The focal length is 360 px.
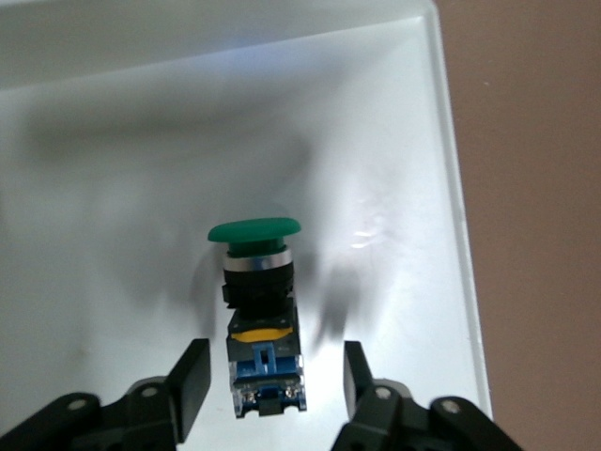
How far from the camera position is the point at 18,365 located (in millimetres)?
181

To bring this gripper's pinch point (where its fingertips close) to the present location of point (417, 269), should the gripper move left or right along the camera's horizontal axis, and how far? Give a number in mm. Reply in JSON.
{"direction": "right", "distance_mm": 70}

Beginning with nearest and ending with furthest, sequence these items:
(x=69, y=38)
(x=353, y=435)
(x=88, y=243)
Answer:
(x=353, y=435) < (x=69, y=38) < (x=88, y=243)

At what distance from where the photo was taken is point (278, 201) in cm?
18.1

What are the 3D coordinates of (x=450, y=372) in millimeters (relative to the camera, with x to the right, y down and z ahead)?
(79, 78, 193)

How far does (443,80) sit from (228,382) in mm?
205

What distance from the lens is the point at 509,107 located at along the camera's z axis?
24.0 cm

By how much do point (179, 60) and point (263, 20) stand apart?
44 mm

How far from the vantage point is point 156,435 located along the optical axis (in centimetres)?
8.9

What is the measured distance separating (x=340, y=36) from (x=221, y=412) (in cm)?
20.0

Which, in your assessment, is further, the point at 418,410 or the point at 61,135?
the point at 61,135

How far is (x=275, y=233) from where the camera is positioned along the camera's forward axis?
15.2cm

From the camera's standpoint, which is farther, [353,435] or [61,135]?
[61,135]

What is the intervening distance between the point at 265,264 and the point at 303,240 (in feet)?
0.128

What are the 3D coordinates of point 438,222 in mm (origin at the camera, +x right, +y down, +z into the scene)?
(69, -2, 186)

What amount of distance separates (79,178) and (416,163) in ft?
0.547

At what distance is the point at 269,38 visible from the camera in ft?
0.570

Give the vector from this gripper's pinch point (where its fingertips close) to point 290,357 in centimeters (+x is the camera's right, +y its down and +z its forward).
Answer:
(0.6, -0.6, -1.5)

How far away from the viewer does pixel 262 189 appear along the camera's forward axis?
18.0 cm

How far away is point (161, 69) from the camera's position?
0.174 m

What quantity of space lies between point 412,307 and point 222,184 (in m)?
0.116

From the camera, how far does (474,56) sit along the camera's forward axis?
23.5cm

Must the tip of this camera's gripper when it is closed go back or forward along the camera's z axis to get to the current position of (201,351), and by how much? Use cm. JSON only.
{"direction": "back", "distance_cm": 1.9}

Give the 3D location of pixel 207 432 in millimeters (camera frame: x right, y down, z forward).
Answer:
(-50, 108, 189)

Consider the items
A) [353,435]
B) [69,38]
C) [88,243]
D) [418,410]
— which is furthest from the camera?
[88,243]

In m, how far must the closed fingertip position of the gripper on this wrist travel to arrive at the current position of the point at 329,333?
0.034

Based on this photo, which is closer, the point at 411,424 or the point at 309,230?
the point at 411,424
